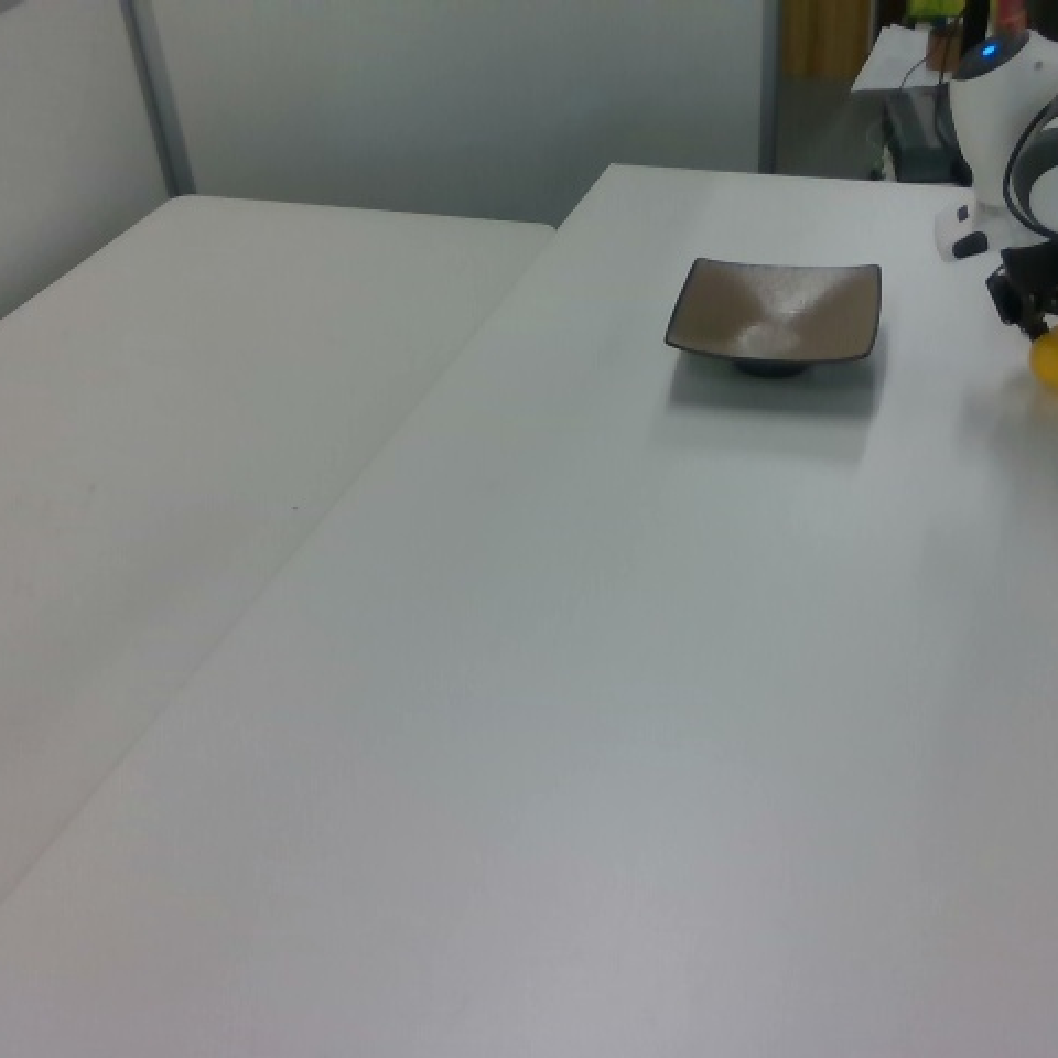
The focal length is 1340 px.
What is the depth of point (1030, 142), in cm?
115.2
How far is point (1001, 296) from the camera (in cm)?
134.8
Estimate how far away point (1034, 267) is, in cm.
124.5
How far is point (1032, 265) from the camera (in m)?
1.245
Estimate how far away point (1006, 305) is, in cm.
135.3
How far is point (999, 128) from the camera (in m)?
1.146
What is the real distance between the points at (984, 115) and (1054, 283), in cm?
19.3
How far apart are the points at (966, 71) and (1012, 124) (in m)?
0.060
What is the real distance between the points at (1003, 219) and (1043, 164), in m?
0.145
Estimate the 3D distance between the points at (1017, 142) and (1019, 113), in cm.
2.5
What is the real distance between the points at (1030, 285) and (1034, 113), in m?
0.180
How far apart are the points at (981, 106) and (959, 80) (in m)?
0.030
